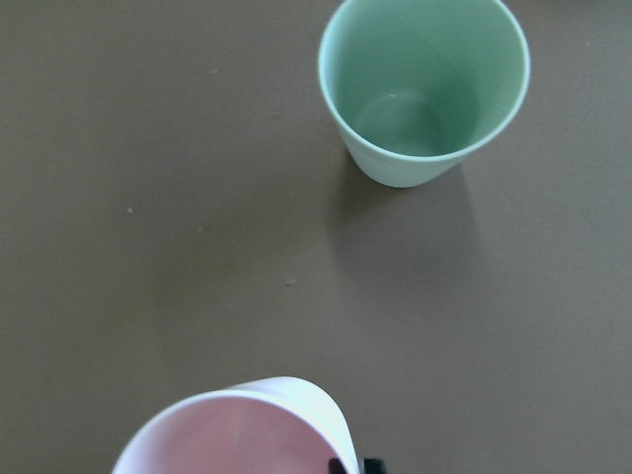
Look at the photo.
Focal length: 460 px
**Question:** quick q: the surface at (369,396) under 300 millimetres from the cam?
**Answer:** Yep

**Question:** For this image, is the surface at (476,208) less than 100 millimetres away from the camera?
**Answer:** Nope

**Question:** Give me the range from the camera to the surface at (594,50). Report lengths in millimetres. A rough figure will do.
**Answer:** 250 millimetres

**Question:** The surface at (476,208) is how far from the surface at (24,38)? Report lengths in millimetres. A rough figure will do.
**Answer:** 288 millimetres

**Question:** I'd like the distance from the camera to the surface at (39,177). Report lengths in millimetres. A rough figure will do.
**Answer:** 267 millimetres

